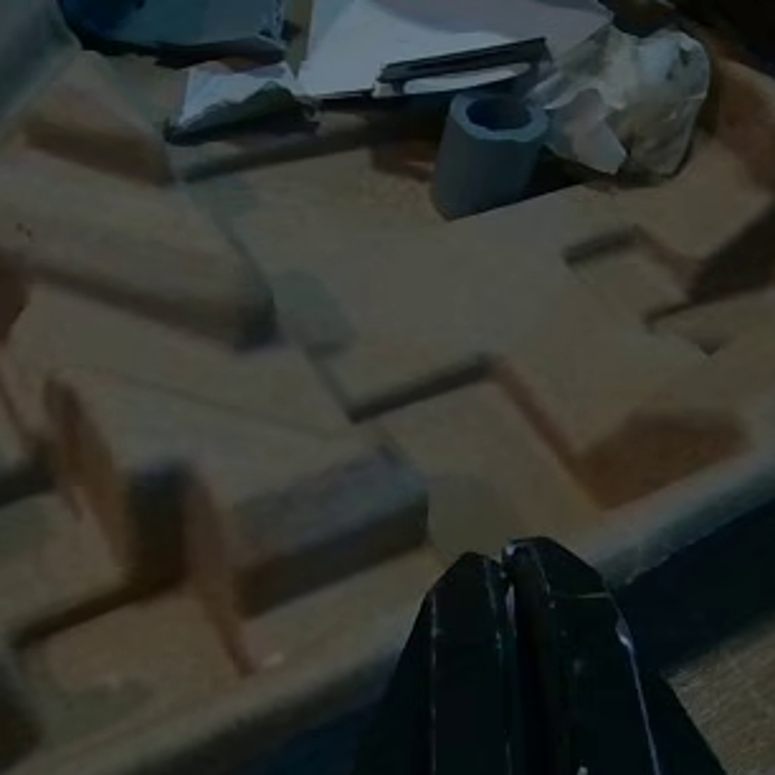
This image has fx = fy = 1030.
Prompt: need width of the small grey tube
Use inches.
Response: About 1.0 in

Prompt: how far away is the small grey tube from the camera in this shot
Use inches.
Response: About 10.9 in

